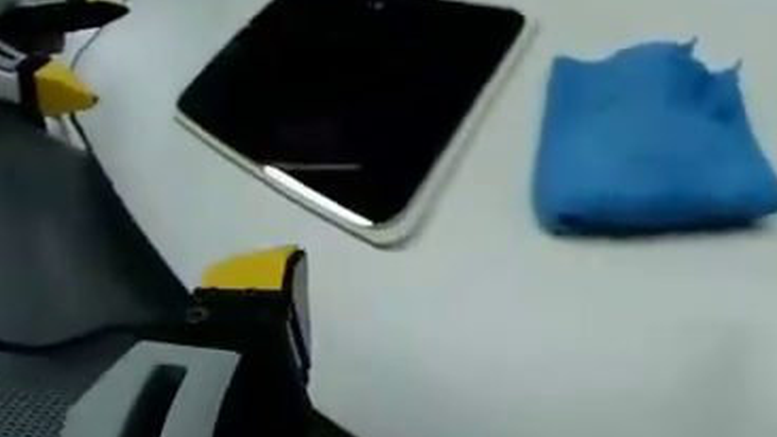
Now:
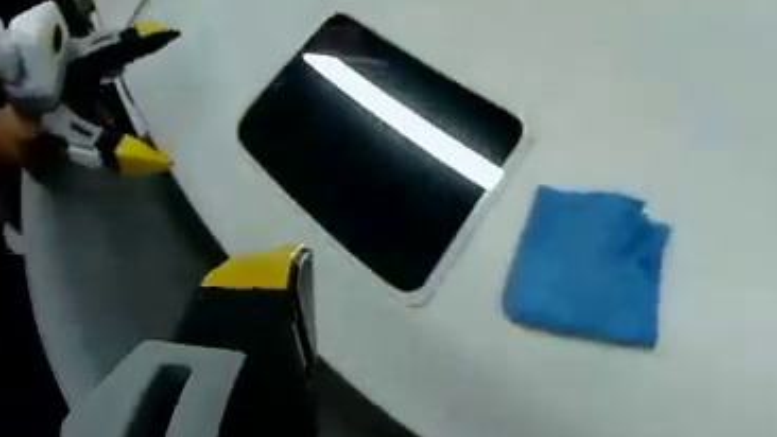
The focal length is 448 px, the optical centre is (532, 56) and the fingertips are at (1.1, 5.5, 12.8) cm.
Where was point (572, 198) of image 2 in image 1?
[595, 64]
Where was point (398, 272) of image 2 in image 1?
[370, 199]
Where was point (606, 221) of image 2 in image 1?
[649, 73]
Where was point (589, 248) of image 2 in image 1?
[638, 107]
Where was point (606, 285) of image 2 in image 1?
[678, 146]
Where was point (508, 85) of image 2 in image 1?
out of view
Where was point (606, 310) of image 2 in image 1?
[691, 173]
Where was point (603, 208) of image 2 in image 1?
[640, 61]
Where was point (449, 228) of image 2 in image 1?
[441, 131]
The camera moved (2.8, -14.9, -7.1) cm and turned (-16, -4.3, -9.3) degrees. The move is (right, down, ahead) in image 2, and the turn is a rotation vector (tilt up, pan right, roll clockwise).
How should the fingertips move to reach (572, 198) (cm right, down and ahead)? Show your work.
In image 1: (595, 64)
Lens distortion: small
Without the rotation = (595, 64) rotated by (16, 4.3, 9.3) degrees = (641, -50)
Parallax in y = -50 − 198 = -248 px
Pixels from centre = -50 − 56 = -106 px
Depth = (focal length × move down − pixels from centre × move ahead) ÷ parallax = (448 × (-14.9) − (-106) × (-7.1)) ÷ (-248) = (-6675.2 − 752.6) ÷ (-248) = -7427.8 ÷ (-248) = 30.0 cm
Right of the camera ≈ 2.8 cm
Down from the camera ≈ 9.9 cm
Offset = (right, down, depth) − fingertips = (2.8, 9.9, 30.0) − (1.1, 5.5, 12.8) = (1.7, 4.4, 17.2) cm
Between the fingers? no
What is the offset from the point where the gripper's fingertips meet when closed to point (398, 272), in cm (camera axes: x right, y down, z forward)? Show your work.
In image 1: (370, 199)
Lens distortion: too large to triangulate
Depth ≈ 27.5 cm
Right of the camera ≈ -9.3 cm
Down from the camera ≈ 15.0 cm
Offset = (right, down, depth) − fingertips = (-9.3, 15.0, 27.5) − (1.1, 5.5, 12.8) = (-10.4, 9.5, 14.7) cm
Between the fingers? no
